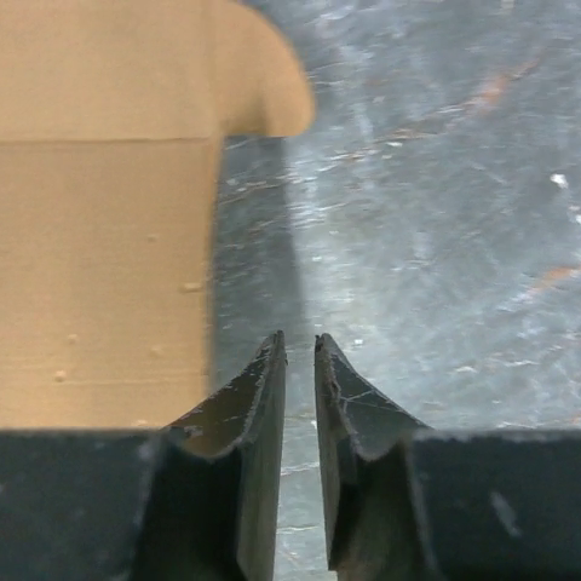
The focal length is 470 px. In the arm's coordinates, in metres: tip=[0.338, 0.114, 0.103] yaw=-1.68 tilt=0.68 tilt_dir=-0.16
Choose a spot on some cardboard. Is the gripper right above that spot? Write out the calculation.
Cardboard: at (75, 118)
Spot straight below the gripper: (292, 287)
Error right in the image ~ -0.100 m
Error up in the image ~ 0.081 m
Image right, in the arm's axes = (cos(yaw), sin(yaw)) = (cos(-1.68), sin(-1.68)) = (-0.109, -0.994)
Image up, in the arm's axes = (-sin(yaw), cos(yaw)) = (0.994, -0.109)
Move = error right * image right + error up * image up = -0.100 * (-0.109, -0.994) + 0.081 * (0.994, -0.109) = (0.091, 0.091) m
New position = tip + move = (0.338, 0.114) + (0.091, 0.091) = (0.429, 0.205) m
Length of the move = sqrt(0.091**2 + 0.091**2) = 0.129 m
Lined up (within 0.02 m)? 0.129 >= 0.02, so no
